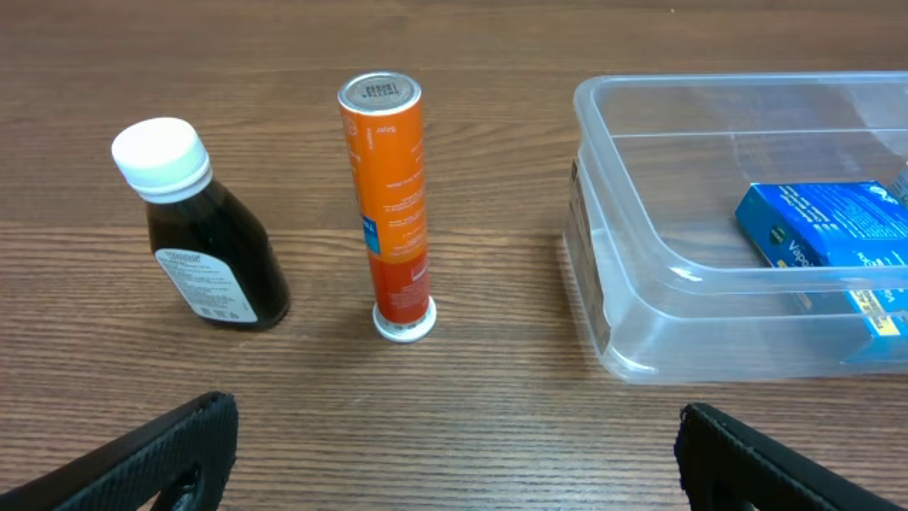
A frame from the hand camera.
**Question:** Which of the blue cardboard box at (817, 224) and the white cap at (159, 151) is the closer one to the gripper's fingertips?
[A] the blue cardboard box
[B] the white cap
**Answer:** B

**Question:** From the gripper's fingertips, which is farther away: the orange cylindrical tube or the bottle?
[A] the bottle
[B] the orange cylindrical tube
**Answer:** A

